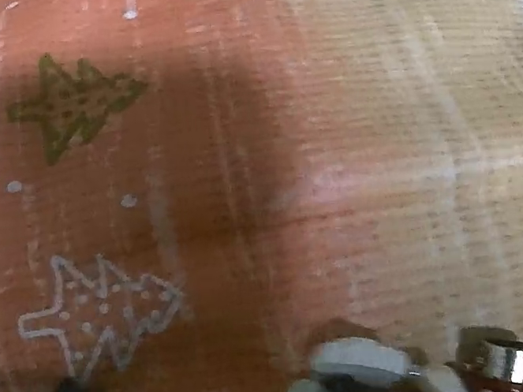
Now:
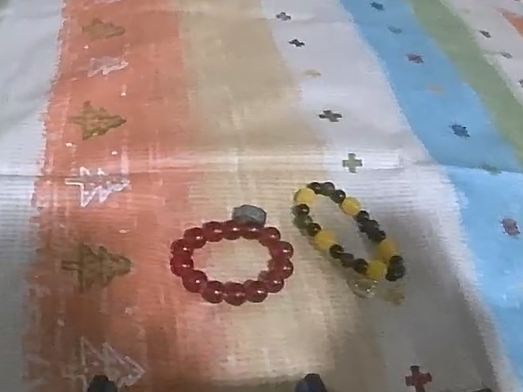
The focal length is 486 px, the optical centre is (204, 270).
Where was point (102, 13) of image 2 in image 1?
out of view
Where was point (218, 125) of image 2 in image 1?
[379, 66]
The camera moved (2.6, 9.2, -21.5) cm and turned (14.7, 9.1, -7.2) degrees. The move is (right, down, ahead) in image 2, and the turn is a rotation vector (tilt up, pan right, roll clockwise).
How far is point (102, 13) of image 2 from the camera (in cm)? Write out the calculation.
In image 1: out of view, so can't triangulate
Depth by eye ≈ 43.1 cm
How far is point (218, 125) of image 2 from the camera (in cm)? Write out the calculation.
In image 1: (379, 66)
Lens distortion: too large to triangulate
Depth by eye ≈ 36.5 cm
